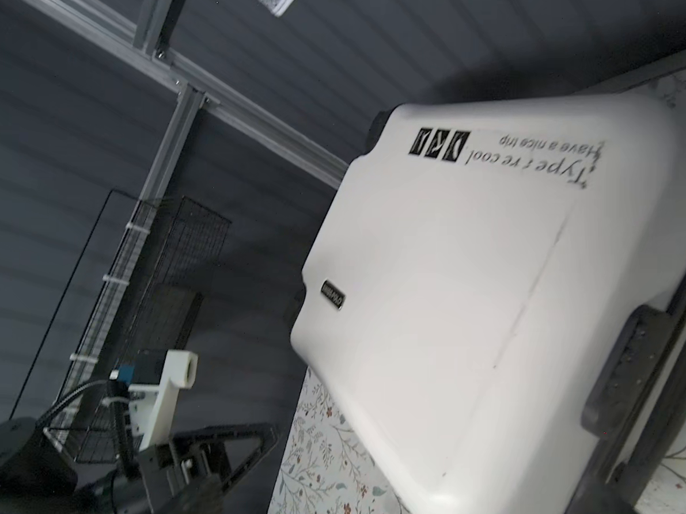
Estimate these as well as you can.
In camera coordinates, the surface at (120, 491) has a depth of 336 mm.
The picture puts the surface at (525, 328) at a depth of 214 mm.
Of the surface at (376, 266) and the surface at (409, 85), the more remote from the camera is the surface at (409, 85).
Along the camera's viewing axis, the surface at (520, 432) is 202 mm out.
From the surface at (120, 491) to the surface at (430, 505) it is 258 mm.
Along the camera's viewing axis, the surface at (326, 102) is 750 mm out.
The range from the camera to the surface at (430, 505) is 230 mm.
